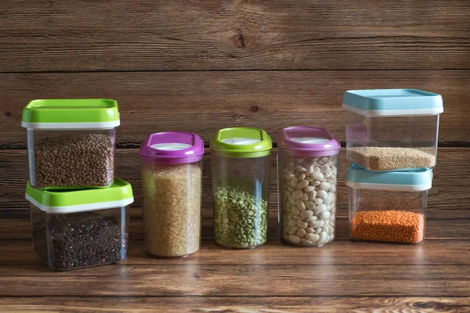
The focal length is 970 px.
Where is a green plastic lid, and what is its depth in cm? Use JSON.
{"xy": [81, 198], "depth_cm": 121.8}
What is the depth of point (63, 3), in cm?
138.1
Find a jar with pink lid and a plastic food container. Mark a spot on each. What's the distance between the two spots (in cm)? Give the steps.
Jar with pink lid: at (307, 185), depth ≈ 129.2 cm
Plastic food container: at (172, 192), depth ≈ 125.5 cm
Gap in the image plane ≈ 17.8 cm
Depth gap = 129.2 − 125.5 = 3.7 cm
Total distance = √(gap in the image plane² + depth gap²) = √(17.8² + 3.7²) = 18.2 cm
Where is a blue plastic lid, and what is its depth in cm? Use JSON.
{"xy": [392, 102], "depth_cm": 127.6}
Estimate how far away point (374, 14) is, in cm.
140.4
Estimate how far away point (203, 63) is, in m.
1.410
